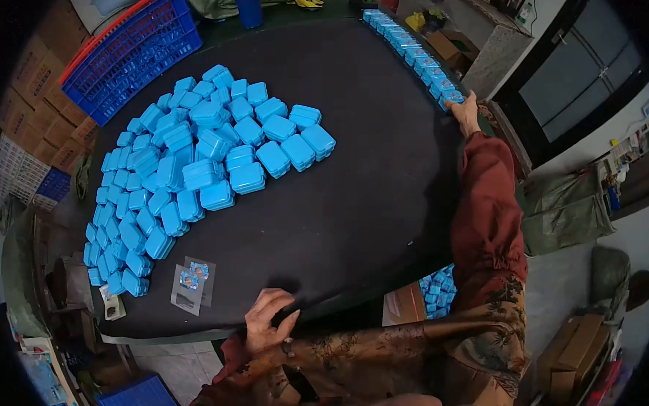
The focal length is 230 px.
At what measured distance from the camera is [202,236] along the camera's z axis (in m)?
0.377

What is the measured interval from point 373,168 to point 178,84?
1.807ft

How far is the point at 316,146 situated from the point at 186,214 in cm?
26.3

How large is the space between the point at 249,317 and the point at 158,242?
0.223m

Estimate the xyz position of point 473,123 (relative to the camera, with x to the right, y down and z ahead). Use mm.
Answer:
(302, -165, 361)

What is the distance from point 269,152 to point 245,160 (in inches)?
1.88

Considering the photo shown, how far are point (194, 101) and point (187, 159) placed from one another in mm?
163

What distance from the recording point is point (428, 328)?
0.181 meters

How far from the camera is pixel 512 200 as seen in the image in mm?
251

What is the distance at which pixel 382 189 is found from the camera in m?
0.413

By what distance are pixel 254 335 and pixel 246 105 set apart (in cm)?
42.0

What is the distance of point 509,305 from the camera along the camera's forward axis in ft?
0.490

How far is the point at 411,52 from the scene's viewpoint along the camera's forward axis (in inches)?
18.79

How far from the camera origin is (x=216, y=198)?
14.11 inches

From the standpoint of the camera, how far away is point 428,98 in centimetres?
49.1

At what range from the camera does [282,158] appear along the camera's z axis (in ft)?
1.235

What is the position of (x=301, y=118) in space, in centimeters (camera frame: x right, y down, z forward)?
(-4.5, -16.1, 40.7)

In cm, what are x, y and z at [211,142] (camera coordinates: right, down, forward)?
(-19.4, -10.5, 34.3)
